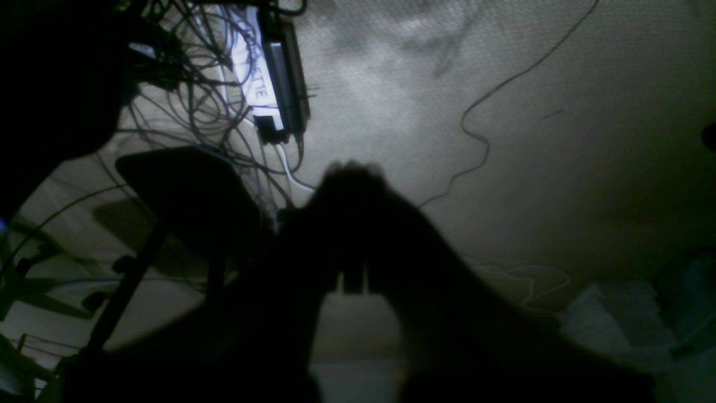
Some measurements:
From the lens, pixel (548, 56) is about 25.3 centimeters away.
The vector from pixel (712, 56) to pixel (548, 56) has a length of 14.1 centimeters.
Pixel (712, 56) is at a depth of 25.1 centimeters.
